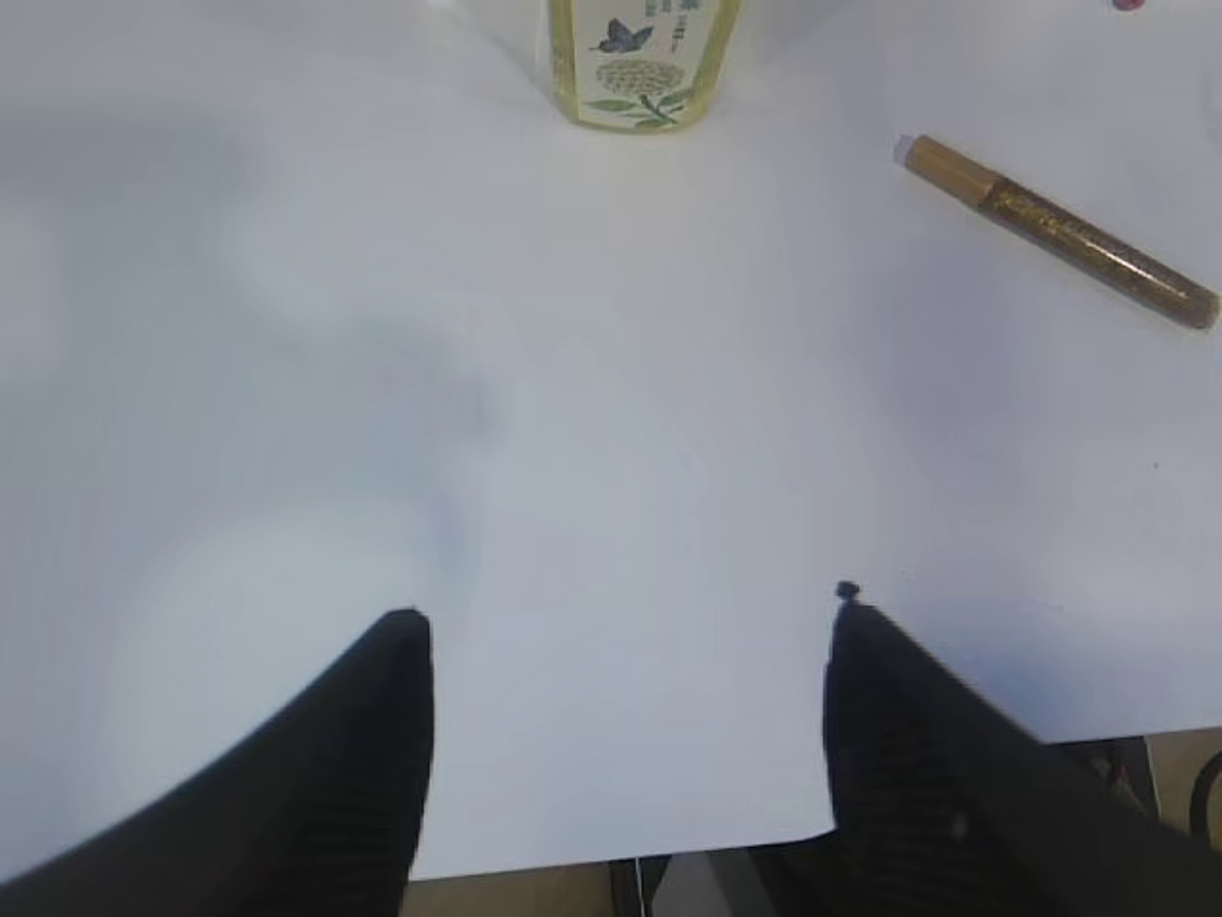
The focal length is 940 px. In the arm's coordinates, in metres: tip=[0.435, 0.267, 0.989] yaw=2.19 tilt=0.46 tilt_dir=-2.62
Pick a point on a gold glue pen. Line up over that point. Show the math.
Gold glue pen: at (1060, 230)
Going straight down, the gripper lands at: (591, 571)
Gap right in the image ≈ 0.172 m
Gap up in the image ≈ 0.126 m
Image right, in the arm's axes = (cos(yaw), sin(yaw)) = (cos(2.19), sin(2.19)) = (-0.580, 0.814)
Image up, in the arm's axes = (-sin(yaw), cos(yaw)) = (-0.814, -0.580)
Move = gap right · image right + gap up · image up = 0.172 · (-0.580, 0.814) + 0.126 · (-0.814, -0.580) = (-0.202, 0.067) m
New position = tip + move = (0.435, 0.267) + (-0.202, 0.067) = (0.233, 0.334) m
Distance to move = √((-0.202)² + 0.067²) = 0.213 m
Lined up before the move (within 0.02 m)? 0.213 ≥ 0.02, so no
